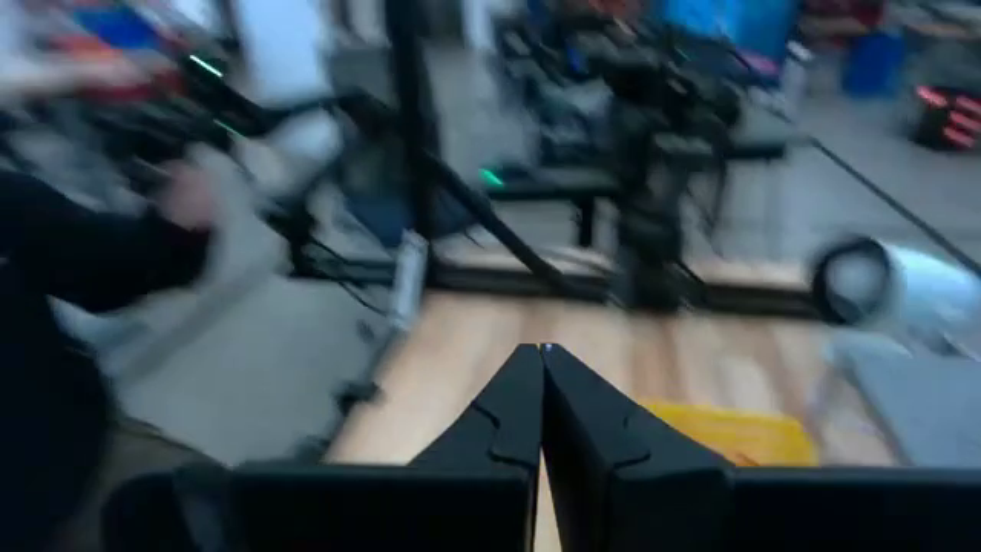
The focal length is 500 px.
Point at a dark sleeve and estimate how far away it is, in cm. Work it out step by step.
Position in the image: (97, 258)
Edges: (79, 306), (104, 214)
Size in pixels = √((104 - 79)² + (306 - 214)²) = 95 px
Physical size ≈ 12.9 cm
Distance from the camera = focal length · physical size / size in pixels = 500 · 12.9 / 95 = 67.9 cm
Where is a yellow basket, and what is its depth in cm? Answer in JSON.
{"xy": [757, 439], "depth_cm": 51.4}
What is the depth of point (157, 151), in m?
0.643
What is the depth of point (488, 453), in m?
0.060
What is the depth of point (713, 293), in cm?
78.6
